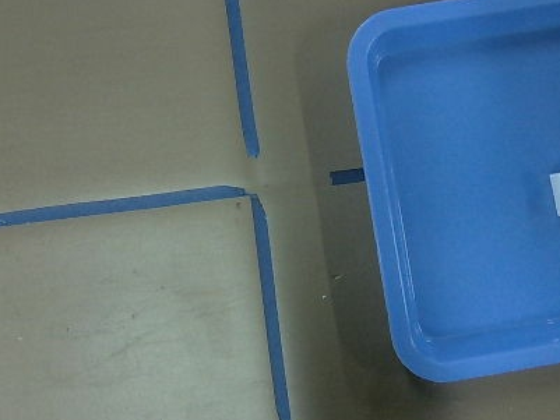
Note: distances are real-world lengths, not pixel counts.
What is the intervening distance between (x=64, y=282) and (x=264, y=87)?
20.8cm

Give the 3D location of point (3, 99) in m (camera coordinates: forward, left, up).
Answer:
(0.488, 0.204, 0.082)

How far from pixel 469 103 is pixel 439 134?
0.033 meters

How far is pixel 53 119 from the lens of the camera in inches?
19.17

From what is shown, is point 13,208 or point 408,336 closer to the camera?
point 408,336

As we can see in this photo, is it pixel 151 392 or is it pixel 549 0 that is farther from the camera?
pixel 151 392

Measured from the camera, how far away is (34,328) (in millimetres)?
493

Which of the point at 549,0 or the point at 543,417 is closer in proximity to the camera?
the point at 549,0

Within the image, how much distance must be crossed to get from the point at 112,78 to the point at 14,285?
16.9cm

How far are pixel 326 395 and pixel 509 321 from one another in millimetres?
149

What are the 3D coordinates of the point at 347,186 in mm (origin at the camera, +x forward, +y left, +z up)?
(483, -50, 18)

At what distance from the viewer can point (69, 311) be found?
0.492m

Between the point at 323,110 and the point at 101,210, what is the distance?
0.181 m

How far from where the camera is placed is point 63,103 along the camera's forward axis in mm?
486

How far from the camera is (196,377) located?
1.612 feet

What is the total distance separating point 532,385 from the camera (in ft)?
1.589

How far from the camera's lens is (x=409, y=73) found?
1.565 feet

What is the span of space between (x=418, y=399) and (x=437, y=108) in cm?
22.1

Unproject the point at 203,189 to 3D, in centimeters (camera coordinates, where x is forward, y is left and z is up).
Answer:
(48.6, 5.7, 1.6)

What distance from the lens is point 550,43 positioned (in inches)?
18.61

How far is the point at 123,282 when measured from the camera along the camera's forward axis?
0.490 m
